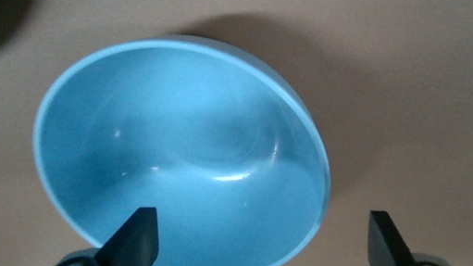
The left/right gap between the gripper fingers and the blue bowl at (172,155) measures six centimetres to the left.
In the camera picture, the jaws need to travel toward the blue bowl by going up.
